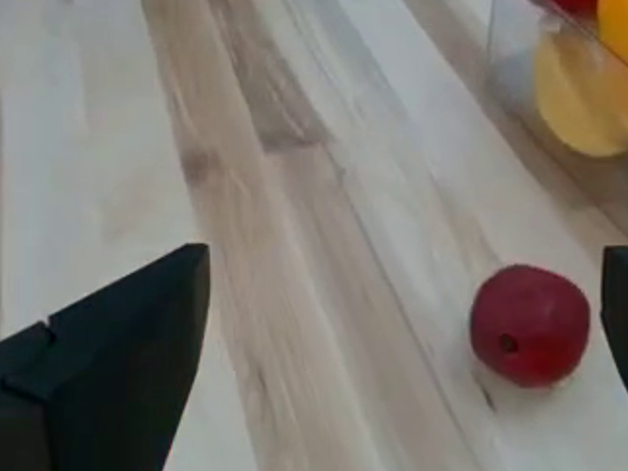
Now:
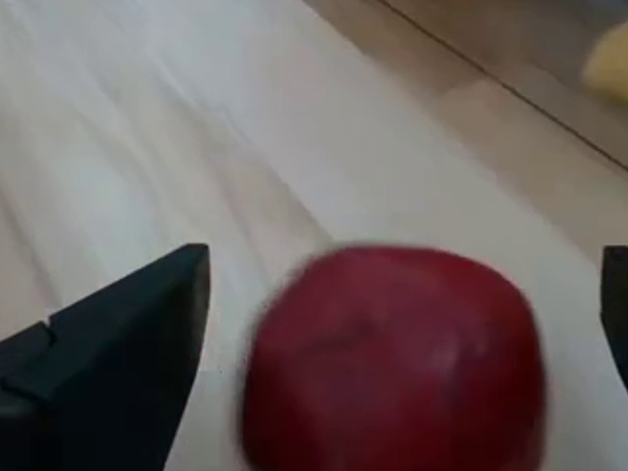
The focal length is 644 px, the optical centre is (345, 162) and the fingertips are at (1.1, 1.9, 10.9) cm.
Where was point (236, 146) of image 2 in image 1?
[462, 212]
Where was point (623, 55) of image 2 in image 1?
out of view
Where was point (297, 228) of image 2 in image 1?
[488, 260]
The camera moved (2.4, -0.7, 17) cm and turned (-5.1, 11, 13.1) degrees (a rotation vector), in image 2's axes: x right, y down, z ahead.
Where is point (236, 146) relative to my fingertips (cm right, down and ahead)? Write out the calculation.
Same point in image 1: (462, 212)
Lens distortion: small
Corrected for the turn = (462, 212) rotated by (5.1, -11, -13.1) degrees = (340, 141)
Shift in x = 340 - 236 = 104 px
Pixels from centre = 340 - 345 = -5 px
Depth = (focal length * move right - pixels from centre * move ahead) / shift = (644 * 2.4 - (-5) * 17) / 104 = (1545.6 - (-85)) / 104 = 1630.6 / 104 = 15.7 cm
Right of the camera = (x - centre x) * depth / focal length = (236 - 345) * 15.7 / 644 = -2.7 cm
Down from the camera = (y - centre y) * depth / focal length = (146 - 162) * 15.7 / 644 = -0.4 cm
Offset = (right, down, depth) - fingertips = (-2.7, -0.4, 15.7) - (1.1, 1.9, 10.9) = (-3.8, -2.3, 4.8) cm
Would closing now pinch that exact spot? no
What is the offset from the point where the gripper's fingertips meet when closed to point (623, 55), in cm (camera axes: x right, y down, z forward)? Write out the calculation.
Same point in image 1: out of view, so can't triangulate
Depth ~ 15.2 cm
Right of the camera = (x - centre x) * depth / focal length = (623 - 345) * 15.2 / 644 = 6.6 cm
Down from the camera = (y - centre y) * depth / focal length = (55 - 162) * 15.2 / 644 = -2.5 cm
Offset = (right, down, depth) - fingertips = (6.6, -2.5, 15.2) - (1.1, 1.9, 10.9) = (5.5, -4.4, 4.3) cm
Would closing now pinch that exact spot? no
